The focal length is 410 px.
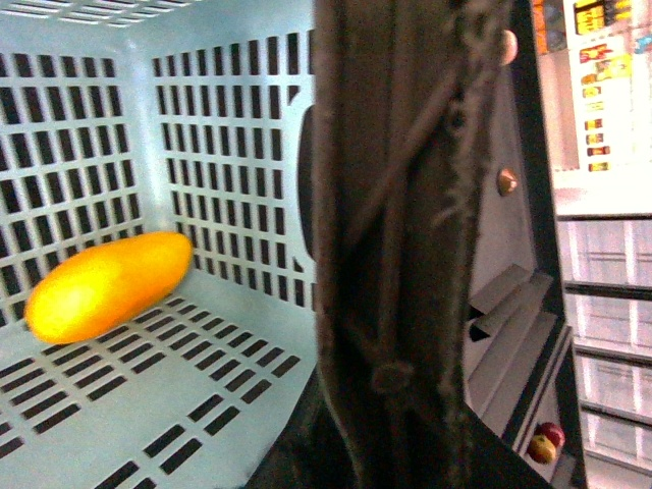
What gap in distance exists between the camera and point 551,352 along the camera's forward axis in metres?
1.00
